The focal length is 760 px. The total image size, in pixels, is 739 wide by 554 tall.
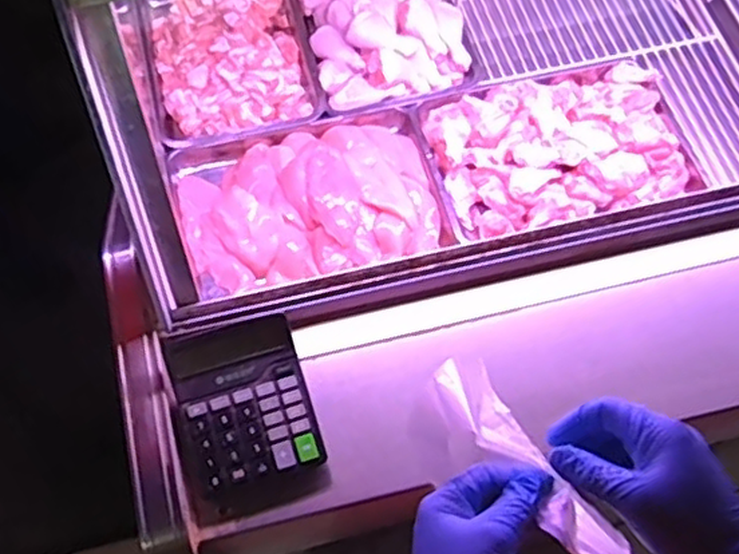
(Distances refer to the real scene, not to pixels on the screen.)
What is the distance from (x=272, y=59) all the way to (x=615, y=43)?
62.4 centimetres

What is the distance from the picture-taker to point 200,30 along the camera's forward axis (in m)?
1.20

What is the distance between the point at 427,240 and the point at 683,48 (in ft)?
1.99

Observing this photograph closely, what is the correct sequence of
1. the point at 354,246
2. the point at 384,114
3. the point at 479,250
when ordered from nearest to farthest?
the point at 479,250 → the point at 354,246 → the point at 384,114

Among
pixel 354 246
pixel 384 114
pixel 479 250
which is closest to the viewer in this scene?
pixel 479 250

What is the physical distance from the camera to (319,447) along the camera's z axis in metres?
0.69

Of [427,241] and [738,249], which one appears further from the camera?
[427,241]

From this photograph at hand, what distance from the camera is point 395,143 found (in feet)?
3.75

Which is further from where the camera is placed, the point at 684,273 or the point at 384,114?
the point at 384,114

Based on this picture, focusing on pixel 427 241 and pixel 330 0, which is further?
pixel 330 0

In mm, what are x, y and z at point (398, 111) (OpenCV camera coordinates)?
(43, -248, 1152)

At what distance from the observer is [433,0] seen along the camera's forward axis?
1.21 meters

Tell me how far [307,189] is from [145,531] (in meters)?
0.55

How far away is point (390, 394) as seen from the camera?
0.74 meters

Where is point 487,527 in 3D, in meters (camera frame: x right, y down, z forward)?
(0.072, 0.152, 0.465)

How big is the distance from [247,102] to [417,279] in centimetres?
52.0

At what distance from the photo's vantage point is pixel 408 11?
45.47 inches

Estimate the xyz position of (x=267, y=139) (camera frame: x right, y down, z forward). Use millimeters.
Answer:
(-155, -207, 1150)

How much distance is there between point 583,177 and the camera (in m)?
1.07

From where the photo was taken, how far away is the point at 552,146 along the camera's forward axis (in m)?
1.08

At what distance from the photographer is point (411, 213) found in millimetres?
1084

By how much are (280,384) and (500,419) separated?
20.2 cm

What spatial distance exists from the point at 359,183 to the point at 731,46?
0.72 m
